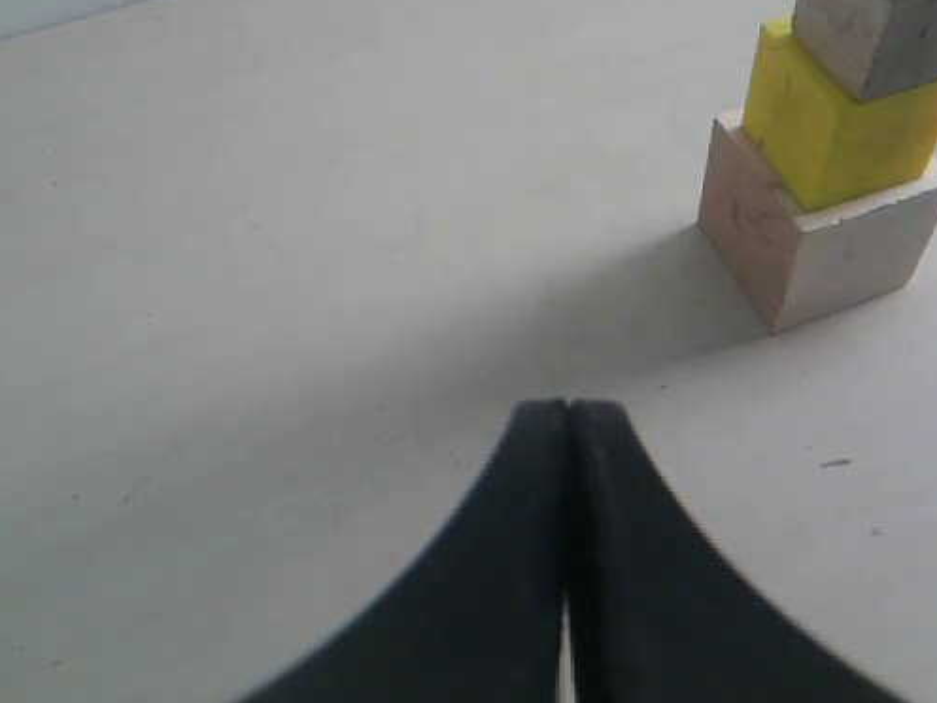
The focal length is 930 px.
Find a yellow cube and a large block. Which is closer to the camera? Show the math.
Yellow cube: at (841, 150), depth ≈ 37.8 cm
Large block: at (803, 265), depth ≈ 41.7 cm
Compare the depths: 37.8 < 41.7
Answer: yellow cube
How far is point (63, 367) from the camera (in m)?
0.449
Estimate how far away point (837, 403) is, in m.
0.433
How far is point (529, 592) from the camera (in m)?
0.076
